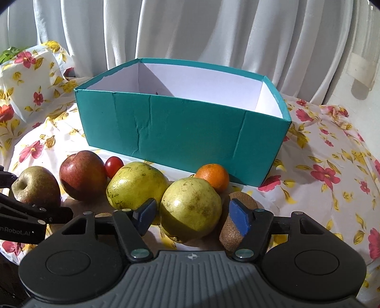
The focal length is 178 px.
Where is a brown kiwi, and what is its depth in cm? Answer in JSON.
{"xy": [230, 233], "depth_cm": 15.0}
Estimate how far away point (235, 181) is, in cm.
23.6
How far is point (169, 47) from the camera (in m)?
0.462
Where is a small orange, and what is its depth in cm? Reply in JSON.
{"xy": [212, 176], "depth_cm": 19.9}
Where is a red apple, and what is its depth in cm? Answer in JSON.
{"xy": [82, 175], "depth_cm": 16.5}
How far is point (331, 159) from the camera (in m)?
0.308
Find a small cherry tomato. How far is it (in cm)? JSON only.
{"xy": [114, 166], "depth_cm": 19.1}
